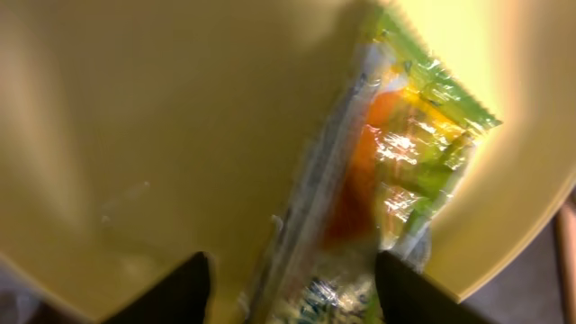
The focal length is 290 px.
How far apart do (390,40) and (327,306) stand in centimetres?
8.0

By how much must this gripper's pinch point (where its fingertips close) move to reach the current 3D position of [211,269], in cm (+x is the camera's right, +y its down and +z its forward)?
(-2.8, 0.6, 1.3)

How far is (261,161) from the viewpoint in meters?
0.099

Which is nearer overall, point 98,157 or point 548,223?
point 98,157

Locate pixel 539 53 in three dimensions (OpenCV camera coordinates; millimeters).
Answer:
(78, -34, 91)

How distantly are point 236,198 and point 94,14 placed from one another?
0.069 meters

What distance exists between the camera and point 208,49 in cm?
8.9

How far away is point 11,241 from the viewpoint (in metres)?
0.082

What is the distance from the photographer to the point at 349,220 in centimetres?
8.5

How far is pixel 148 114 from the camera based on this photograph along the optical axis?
9.3 cm

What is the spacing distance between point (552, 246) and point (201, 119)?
0.486 feet

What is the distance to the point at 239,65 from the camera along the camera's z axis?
0.300 ft

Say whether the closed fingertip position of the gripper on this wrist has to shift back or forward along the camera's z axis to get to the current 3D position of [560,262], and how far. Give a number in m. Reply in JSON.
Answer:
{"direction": "forward", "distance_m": 0.028}

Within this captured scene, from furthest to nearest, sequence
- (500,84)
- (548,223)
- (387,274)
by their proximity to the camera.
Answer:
1. (548,223)
2. (500,84)
3. (387,274)

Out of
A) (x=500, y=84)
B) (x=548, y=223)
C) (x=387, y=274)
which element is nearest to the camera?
(x=387, y=274)

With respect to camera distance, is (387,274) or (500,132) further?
(500,132)

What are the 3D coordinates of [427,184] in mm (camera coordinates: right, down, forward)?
(43, 7, 90)

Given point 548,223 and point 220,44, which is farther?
point 548,223

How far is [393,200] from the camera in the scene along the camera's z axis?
8.7 centimetres

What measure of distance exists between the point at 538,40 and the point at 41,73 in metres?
0.150

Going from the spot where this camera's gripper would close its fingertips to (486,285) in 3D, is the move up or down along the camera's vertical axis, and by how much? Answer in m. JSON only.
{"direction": "down", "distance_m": 0.018}

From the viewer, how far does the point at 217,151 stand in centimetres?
9.8

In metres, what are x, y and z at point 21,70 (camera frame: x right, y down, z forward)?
(-0.076, -0.026, 0.081)

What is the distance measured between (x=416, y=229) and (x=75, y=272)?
106 millimetres

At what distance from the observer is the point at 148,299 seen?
0.065 m

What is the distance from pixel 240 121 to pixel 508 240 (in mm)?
95

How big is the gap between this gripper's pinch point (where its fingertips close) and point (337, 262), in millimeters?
18
